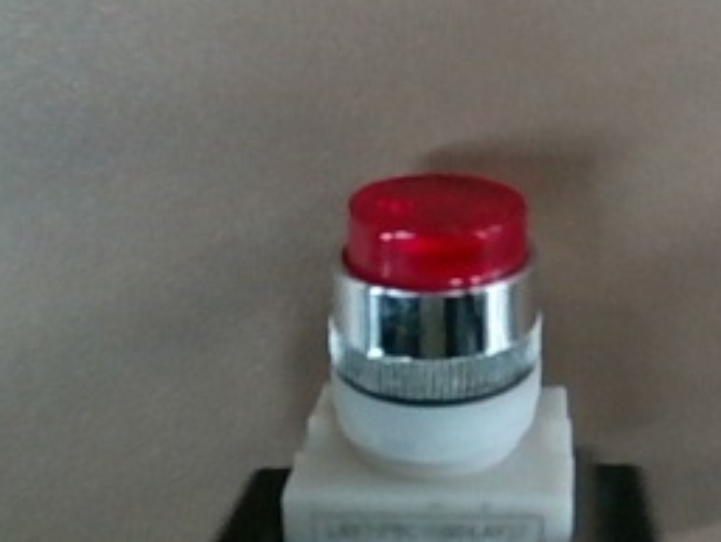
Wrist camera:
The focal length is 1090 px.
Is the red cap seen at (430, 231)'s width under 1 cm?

No.

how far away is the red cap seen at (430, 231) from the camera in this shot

13.2 cm.

